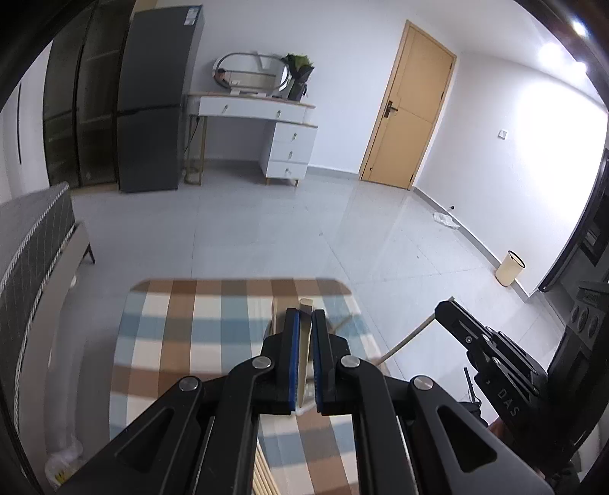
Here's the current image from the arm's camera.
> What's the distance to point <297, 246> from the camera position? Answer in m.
1.330 m.
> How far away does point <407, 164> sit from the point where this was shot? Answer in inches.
105.0 in.
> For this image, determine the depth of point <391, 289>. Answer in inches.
48.7 in.
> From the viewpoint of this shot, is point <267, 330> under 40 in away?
Yep.
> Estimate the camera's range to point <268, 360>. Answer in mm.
74 mm.
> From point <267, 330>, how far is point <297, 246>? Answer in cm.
88.7 cm.
